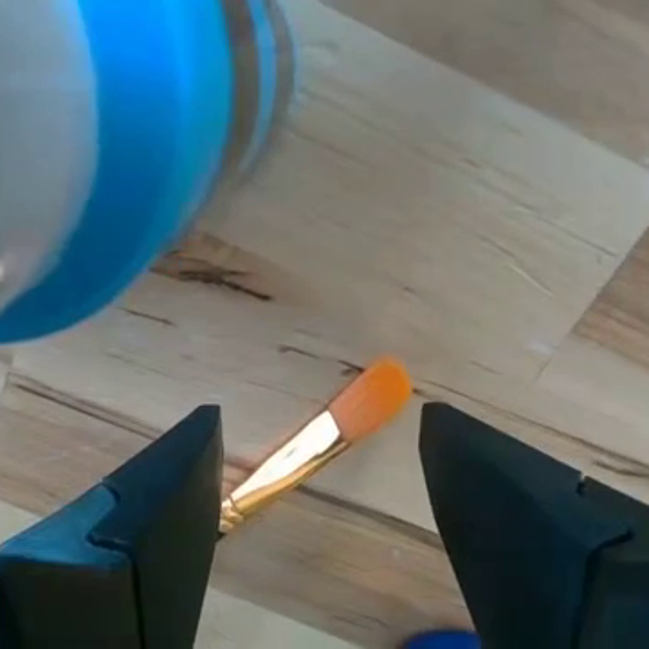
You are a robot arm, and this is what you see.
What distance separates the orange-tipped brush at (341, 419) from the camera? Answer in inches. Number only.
4.9
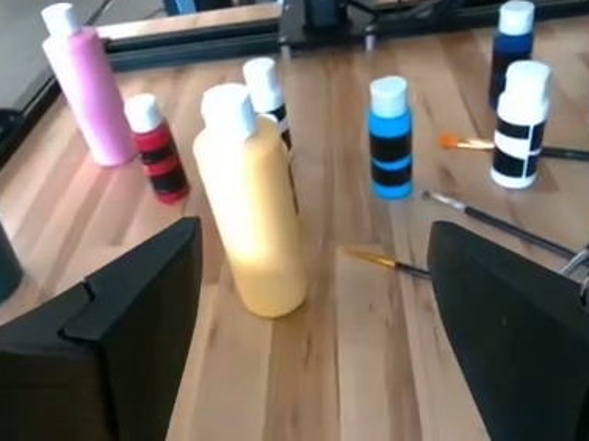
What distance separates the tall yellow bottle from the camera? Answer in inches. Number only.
11.5
